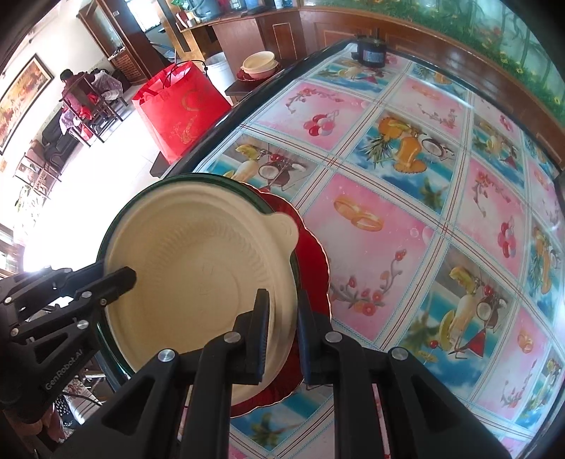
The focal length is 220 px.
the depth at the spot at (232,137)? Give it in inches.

10.5 in.

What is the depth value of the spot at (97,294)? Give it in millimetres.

96 mm.

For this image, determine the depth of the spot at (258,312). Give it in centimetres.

9.4 cm.

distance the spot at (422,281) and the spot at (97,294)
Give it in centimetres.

25.2 cm.

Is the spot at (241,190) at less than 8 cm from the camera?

Nope.

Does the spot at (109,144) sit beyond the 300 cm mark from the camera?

Nope.

